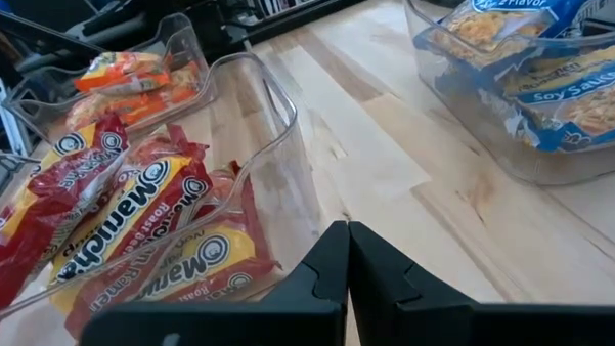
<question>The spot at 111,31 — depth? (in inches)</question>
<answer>about 38.3 in</answer>
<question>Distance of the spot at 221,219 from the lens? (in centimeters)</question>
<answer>about 22.6 cm</answer>
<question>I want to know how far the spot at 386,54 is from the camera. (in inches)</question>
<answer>about 18.3 in</answer>
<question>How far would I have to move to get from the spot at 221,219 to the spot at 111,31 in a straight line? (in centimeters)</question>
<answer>about 100.1 cm</answer>
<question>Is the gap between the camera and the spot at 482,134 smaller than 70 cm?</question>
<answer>yes</answer>
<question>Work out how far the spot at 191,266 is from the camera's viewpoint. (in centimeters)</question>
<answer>about 22.0 cm</answer>
